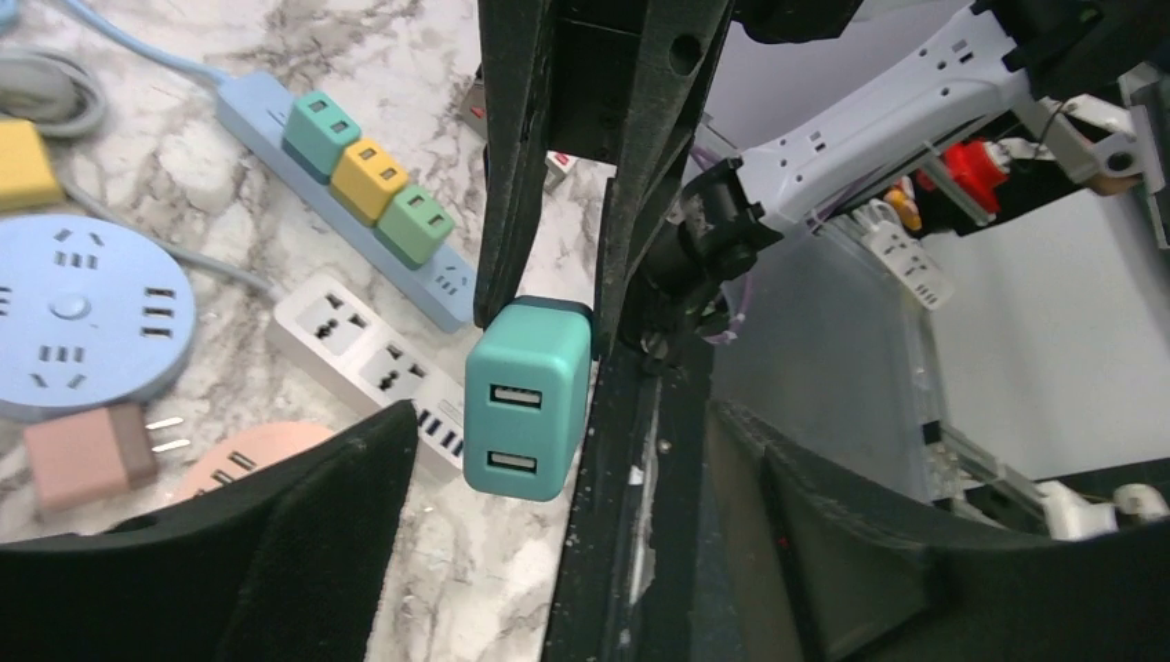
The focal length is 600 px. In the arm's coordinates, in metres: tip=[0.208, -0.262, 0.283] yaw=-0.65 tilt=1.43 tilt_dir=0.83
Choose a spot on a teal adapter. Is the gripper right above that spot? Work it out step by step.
Teal adapter: at (530, 359)
Where the gripper would land: (561, 412)
Offset right in the picture ≈ -0.015 m
Offset up in the picture ≈ 0.006 m
Picture right, in the arm's axes = (cos(yaw), sin(yaw)) = (cos(-0.65), sin(-0.65)) = (0.796, -0.605)
Picture up, in the arm's axes = (-sin(yaw), cos(yaw)) = (0.605, 0.796)
Move = offset right * picture right + offset up * picture up = -0.015 * (0.796, -0.605) + 0.006 * (0.605, 0.796) = (-0.008, 0.014) m
Target = tip + move = (0.208, -0.262) + (-0.008, 0.014) = (0.200, -0.248) m
Length of the move = sqrt((-0.008)^2 + 0.014^2) = 0.016 m
Lined up (within 0.02 m)? 0.016 < 0.02, so yes
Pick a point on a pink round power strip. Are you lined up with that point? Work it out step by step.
Pink round power strip: at (265, 444)
Where the gripper would land: (561, 412)
Offset right in the picture ≈ -0.047 m
Offset up in the picture ≈ 0.057 m (measured in the arm's xy plane; from this camera angle, the point appears below the landing spot)
Picture right, in the arm's axes = (cos(yaw), sin(yaw)) = (cos(-0.65), sin(-0.65)) = (0.796, -0.605)
Picture up, in the arm's axes = (-sin(yaw), cos(yaw)) = (0.605, 0.796)
Move = offset right * picture right + offset up * picture up = -0.047 * (0.796, -0.605) + 0.057 * (0.605, 0.796) = (-0.003, 0.074) m
Target = tip + move = (0.208, -0.262) + (-0.003, 0.074) = (0.205, -0.188) m
Length of the move = sqrt((-0.003)^2 + 0.074^2) = 0.074 m
Lined up (within 0.02 m)? 0.074 >= 0.02, so no
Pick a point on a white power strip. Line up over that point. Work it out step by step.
White power strip: at (330, 334)
Where the gripper would land: (561, 412)
Offset right in the picture ≈ -0.028 m
Offset up in the picture ≈ 0.132 m
Picture right, in the arm's axes = (cos(yaw), sin(yaw)) = (cos(-0.65), sin(-0.65)) = (0.796, -0.605)
Picture up, in the arm's axes = (-sin(yaw), cos(yaw)) = (0.605, 0.796)
Move = offset right * picture right + offset up * picture up = -0.028 * (0.796, -0.605) + 0.132 * (0.605, 0.796) = (0.058, 0.122) m
Target = tip + move = (0.208, -0.262) + (0.058, 0.122) = (0.266, -0.140) m
Length of the move = sqrt(0.058^2 + 0.122^2) = 0.135 m
Lined up before moving (within 0.02 m)? 0.135 >= 0.02, so no
